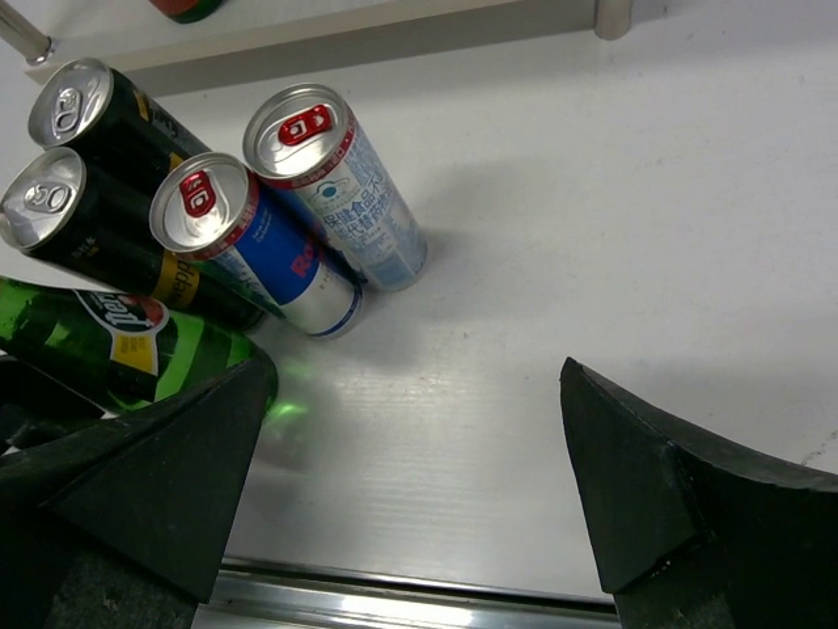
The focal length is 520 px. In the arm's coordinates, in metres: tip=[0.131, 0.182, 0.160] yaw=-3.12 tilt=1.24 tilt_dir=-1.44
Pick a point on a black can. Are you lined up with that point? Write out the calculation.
Black can: at (68, 215)
Spot straight below the gripper: (502, 434)
Error right in the picture ≈ -0.164 m
Error up in the picture ≈ 0.083 m
Picture right, in the arm's axes = (cos(yaw), sin(yaw)) = (cos(-3.12), sin(-3.12)) = (-1.000, -0.022)
Picture up, in the arm's axes = (-sin(yaw), cos(yaw)) = (0.022, -1.000)
Move = error right × picture right + error up × picture up = -0.164 × (-1.000, -0.022) + 0.083 × (0.022, -1.000) = (0.166, -0.079) m
Target = tip + move = (0.131, 0.182) + (0.166, -0.079) = (0.297, 0.103) m
Length of the move = √(0.166² + (-0.079)²) = 0.184 m
Lined up (within 0.02 m)? 0.184 ≥ 0.02, so no
